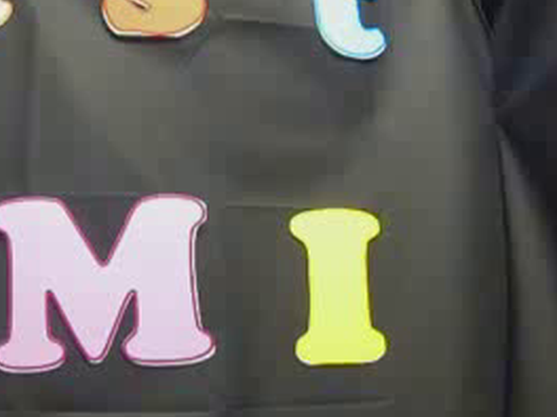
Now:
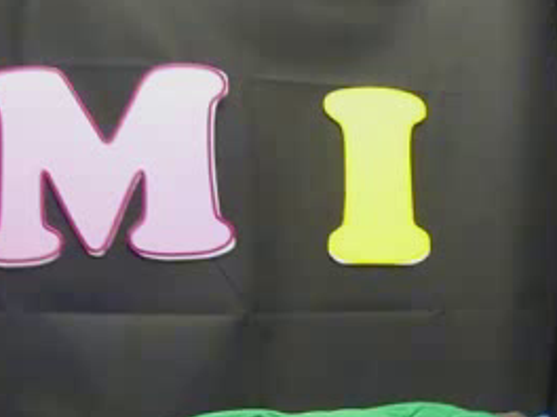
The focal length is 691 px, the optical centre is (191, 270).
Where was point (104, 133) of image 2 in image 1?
[100, 257]
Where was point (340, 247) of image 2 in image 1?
[307, 350]
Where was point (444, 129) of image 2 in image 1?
[395, 244]
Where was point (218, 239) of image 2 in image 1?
[200, 347]
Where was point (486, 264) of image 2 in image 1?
[436, 358]
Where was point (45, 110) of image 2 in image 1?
[49, 237]
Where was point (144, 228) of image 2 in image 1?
[136, 339]
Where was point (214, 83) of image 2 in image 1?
[194, 211]
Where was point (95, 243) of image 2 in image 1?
[94, 352]
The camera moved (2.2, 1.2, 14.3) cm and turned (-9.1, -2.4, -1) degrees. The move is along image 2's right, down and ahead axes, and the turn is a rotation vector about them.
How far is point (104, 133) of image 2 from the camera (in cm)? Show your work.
Match in image 1: (100, 257)
Lens distortion: too large to triangulate
Estimated depth: about 91.9 cm
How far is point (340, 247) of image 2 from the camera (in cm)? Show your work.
Match in image 1: (307, 350)
Lens distortion: too large to triangulate
Estimated depth: about 96.2 cm
